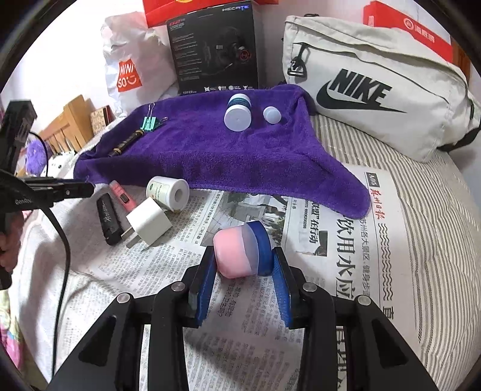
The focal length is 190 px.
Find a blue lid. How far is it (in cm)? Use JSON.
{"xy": [266, 260], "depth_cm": 10.7}
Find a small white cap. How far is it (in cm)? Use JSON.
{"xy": [273, 115], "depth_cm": 23.5}
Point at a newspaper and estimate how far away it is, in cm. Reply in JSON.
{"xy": [243, 346], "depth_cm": 8.5}
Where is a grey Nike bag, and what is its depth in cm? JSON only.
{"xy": [376, 80], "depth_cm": 16.5}
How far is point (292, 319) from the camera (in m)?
0.061
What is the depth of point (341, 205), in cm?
13.9
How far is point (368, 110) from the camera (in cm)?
20.1
